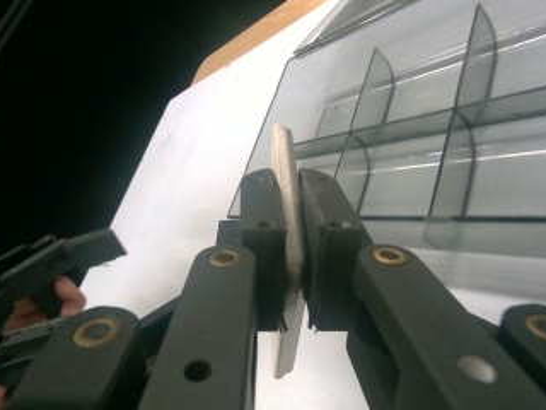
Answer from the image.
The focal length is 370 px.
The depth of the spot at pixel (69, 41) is 1.100 m.
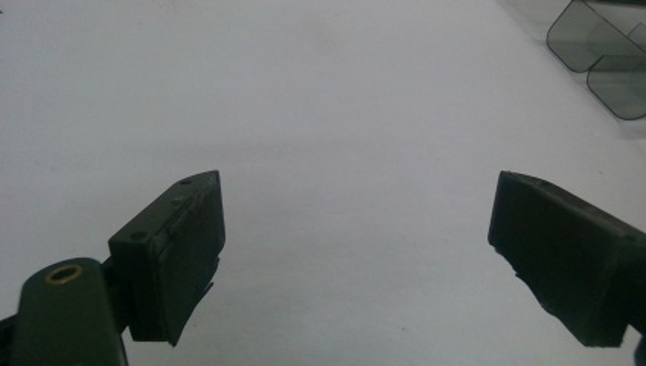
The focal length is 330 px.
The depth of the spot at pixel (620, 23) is 0.348 m.
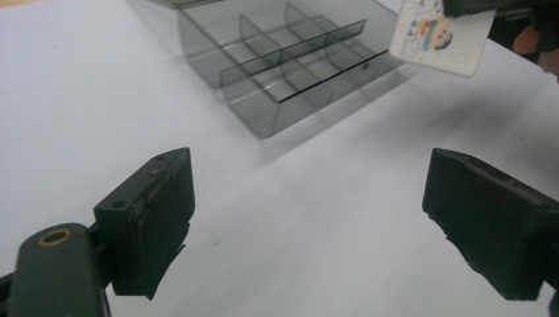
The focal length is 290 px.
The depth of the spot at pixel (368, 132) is 0.236 m.
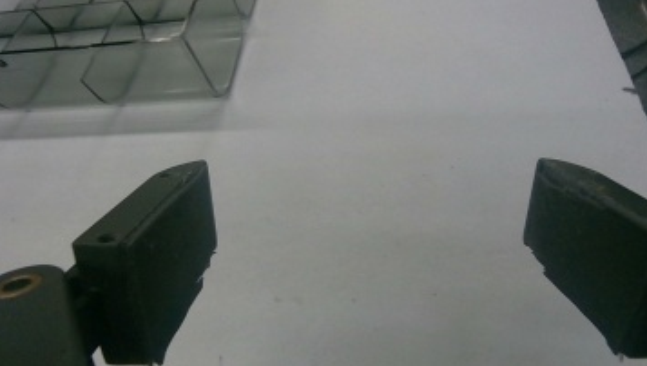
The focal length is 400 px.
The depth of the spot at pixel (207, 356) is 0.140 m.
